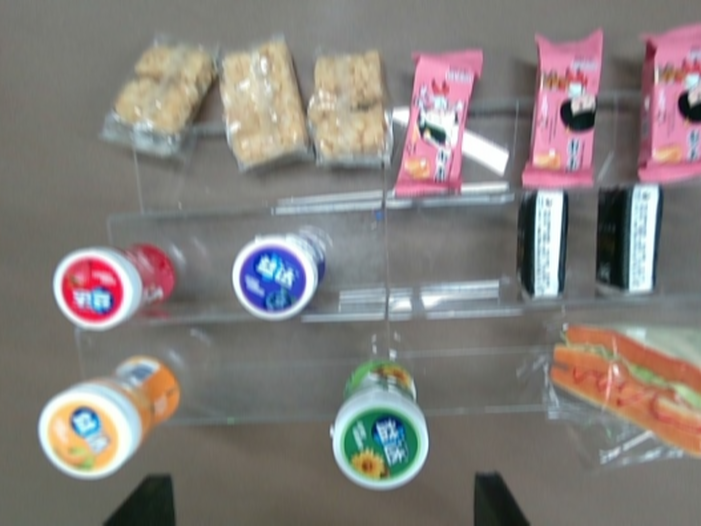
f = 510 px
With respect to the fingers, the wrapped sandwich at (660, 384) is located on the right.
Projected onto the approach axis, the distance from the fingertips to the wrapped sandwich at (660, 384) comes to 12.5cm.
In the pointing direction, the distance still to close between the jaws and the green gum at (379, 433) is 13.2cm.
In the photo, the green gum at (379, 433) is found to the right of the gripper.
